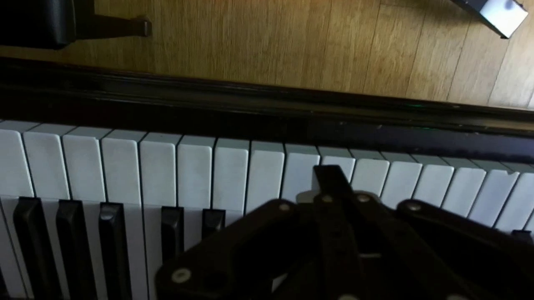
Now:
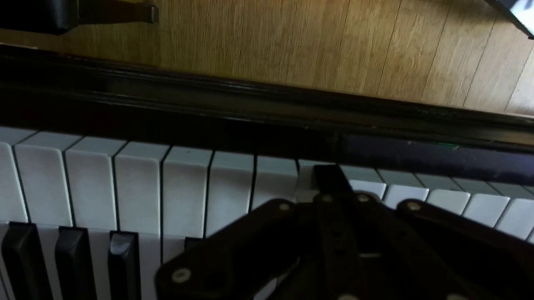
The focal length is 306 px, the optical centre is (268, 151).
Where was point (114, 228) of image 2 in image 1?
[103, 200]
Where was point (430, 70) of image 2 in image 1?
[412, 71]
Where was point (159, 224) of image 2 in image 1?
[140, 196]
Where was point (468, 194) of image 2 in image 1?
[387, 162]
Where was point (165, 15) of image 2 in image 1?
[158, 29]
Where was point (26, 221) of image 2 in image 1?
[32, 195]
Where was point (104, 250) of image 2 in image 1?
[95, 218]
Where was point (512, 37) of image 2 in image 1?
[487, 37]
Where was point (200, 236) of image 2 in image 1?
[173, 204]
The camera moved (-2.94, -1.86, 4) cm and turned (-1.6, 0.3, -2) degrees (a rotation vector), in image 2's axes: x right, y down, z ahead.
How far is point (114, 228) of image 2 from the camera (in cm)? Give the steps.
In image 1: (103, 200)
Lens distortion: small
With the camera's turn undone = (103, 200) rotated by (1.6, -0.3, 2) degrees = (100, 186)
Shift in y = 186 − 228 = -42 px
Pixels from centre = 186 − 151 = 35 px
Depth = (focal length × move down − pixels from centre × move ahead) ÷ shift = (306 × (-1.86) − 35 × 4) ÷ (-42) = (-569.16 − 140) ÷ (-42) = -709.16 ÷ (-42) = 16.9 cm
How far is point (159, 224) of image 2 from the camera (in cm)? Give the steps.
In image 1: (140, 196)
Lens distortion: small
With the camera's turn undone = (140, 196) rotated by (1.6, -0.3, 2) degrees = (137, 183)
Shift in y = 183 − 224 = -41 px
Pixels from centre = 183 − 151 = 32 px
Depth = (focal length × move down − pixels from centre × move ahead) ÷ shift = (306 × (-1.86) − 32 × 4) ÷ (-41) = (-569.16 − 128) ÷ (-41) = -697.16 ÷ (-41) = 17.0 cm
